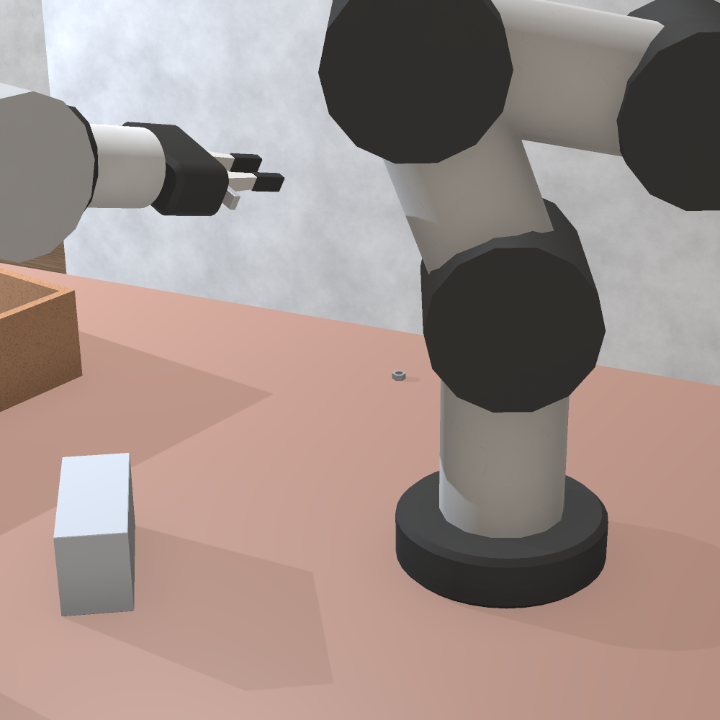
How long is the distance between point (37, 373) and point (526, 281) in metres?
0.507

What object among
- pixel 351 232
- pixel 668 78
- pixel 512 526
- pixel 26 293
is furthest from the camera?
pixel 351 232

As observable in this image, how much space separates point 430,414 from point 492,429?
274 millimetres

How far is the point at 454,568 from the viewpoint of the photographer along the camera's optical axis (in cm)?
93.1

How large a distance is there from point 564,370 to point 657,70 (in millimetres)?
175

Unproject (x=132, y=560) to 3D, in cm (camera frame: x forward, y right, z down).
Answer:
(95.3, -14.1, 12.4)

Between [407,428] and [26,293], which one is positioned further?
[26,293]

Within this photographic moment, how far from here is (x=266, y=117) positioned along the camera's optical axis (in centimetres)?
172.5

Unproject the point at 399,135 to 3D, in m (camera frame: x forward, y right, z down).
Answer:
(0.829, 0.021, -0.121)

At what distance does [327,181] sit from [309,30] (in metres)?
0.167

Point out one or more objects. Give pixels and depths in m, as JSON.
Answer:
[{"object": "block", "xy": [95, 535], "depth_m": 0.914}]

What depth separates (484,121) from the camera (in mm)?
825

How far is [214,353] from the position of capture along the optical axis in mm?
1305

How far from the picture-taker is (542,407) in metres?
0.891

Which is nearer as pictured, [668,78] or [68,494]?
[668,78]

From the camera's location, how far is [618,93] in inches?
33.55

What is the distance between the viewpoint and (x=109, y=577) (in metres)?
0.926

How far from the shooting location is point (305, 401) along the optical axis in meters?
1.214
